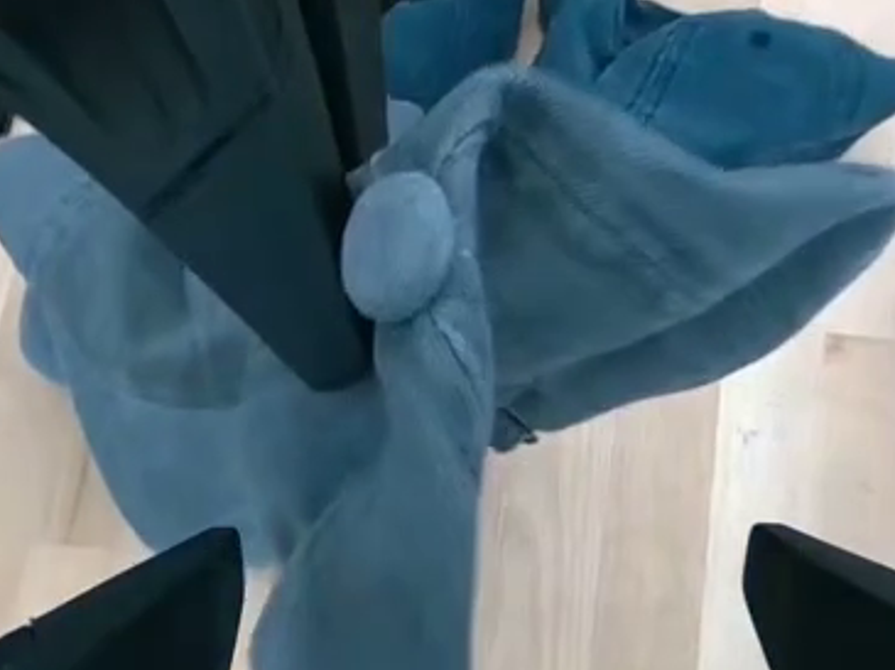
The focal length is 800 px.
### In the tool frame, what is the left/right and up/down move toward the hanging hat at pixel x=435, y=396 (meters)?
In the plane at right angles to the fingers, the tool must move to align with the hanging hat at pixel x=435, y=396 by 0.008 metres left and 0.025 metres up.

